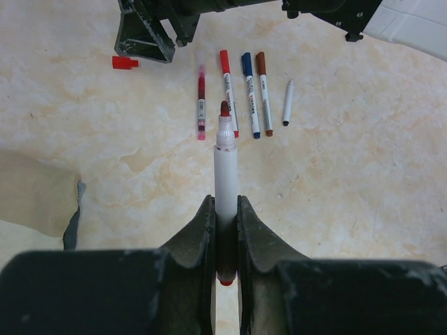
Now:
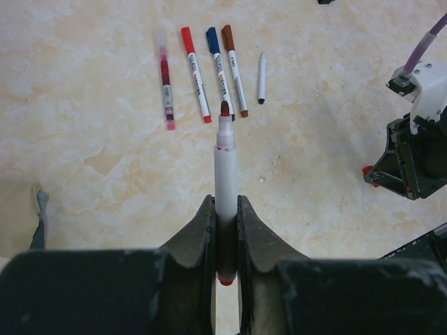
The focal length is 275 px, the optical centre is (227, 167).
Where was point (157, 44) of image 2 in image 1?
[197, 62]
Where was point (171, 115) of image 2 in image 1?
[202, 126]
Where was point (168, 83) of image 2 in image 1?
[203, 97]
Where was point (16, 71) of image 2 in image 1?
[73, 73]
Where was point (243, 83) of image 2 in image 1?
[271, 105]
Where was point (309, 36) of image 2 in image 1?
[335, 69]
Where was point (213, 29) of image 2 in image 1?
[248, 54]
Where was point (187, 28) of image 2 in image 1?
[225, 51]
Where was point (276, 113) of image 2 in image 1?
[298, 136]
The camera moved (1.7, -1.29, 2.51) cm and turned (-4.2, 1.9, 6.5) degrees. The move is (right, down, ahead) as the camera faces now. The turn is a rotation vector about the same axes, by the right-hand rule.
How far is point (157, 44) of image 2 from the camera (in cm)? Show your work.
Match in image 1: (197, 62)
Lens distortion: small
Corrected for the turn = (197, 62) rotated by (4.2, -1.9, -6.5) degrees = (173, 42)
Parallax in x = 173 - 157 = 16 px
Pixels from centre = 173 - 227 = -54 px
Depth = (focal length * move right - pixels from centre * move ahead) / parallax = (275 * 1.7 - (-54) * 2.51) / 16 = (467.5 - (-135.54)) / 16 = 603.04 / 16 = 37.7 cm
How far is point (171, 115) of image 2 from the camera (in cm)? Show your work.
Match in image 1: (202, 126)
Lens distortion: small
Corrected for the turn = (202, 126) rotated by (4.2, -1.9, -6.5) degrees = (187, 109)
Parallax in x = 187 - 171 = 16 px
Pixels from centre = 187 - 227 = -40 px
Depth = (focal length * move right - pixels from centre * move ahead) / parallax = (275 * 1.7 - (-40) * 2.51) / 16 = (467.5 - (-100.4)) / 16 = 567.9 / 16 = 35.5 cm
